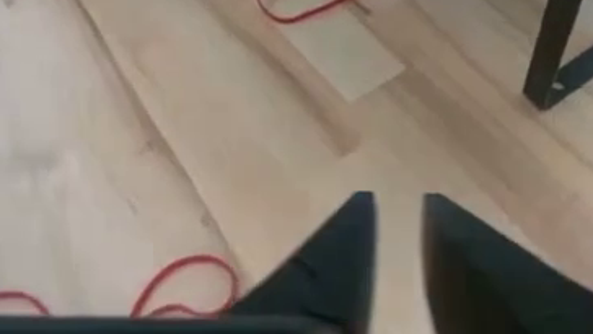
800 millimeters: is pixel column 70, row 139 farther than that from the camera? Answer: no
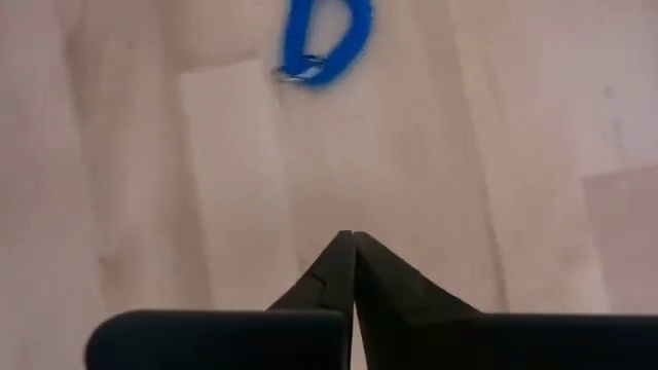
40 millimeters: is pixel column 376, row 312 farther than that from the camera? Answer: yes
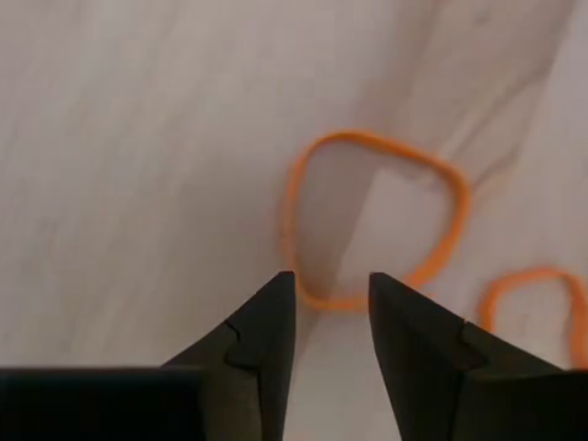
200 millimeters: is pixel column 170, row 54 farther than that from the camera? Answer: no
